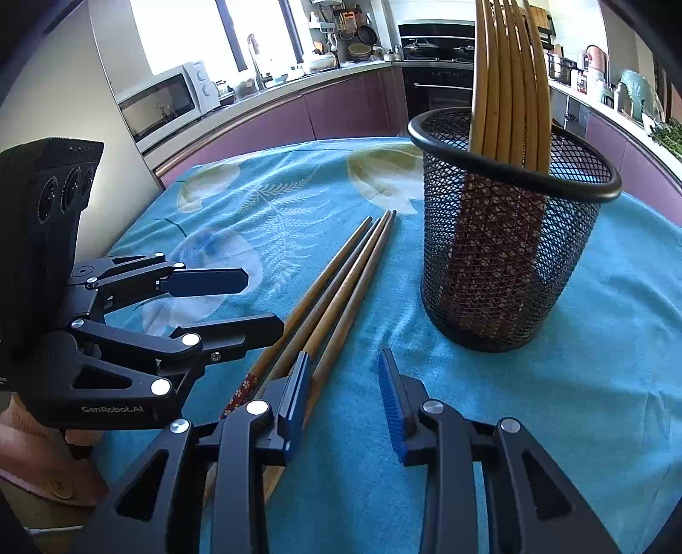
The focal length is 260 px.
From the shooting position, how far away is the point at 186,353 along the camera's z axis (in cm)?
8.4

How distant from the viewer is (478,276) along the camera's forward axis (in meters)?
0.09

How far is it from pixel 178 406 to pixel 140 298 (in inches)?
3.65

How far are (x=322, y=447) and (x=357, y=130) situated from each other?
165.4cm

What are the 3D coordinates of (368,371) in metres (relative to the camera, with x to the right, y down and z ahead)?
(0.013, 0.038, 0.124)

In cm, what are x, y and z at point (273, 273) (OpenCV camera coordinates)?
(-4.9, -1.5, 18.2)

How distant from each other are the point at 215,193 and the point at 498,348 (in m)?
0.36

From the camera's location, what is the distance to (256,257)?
198 mm

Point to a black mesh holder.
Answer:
(507,255)

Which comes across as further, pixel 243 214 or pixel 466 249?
pixel 243 214

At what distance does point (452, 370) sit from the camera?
0.12m

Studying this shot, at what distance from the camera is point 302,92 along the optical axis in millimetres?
853

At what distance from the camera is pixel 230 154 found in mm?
667

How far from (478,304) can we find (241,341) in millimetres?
103

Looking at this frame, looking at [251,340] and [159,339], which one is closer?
[159,339]

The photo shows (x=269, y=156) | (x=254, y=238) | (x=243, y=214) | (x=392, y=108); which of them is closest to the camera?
(x=254, y=238)

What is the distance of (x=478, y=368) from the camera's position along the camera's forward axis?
112 mm

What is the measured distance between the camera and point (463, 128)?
9.9cm
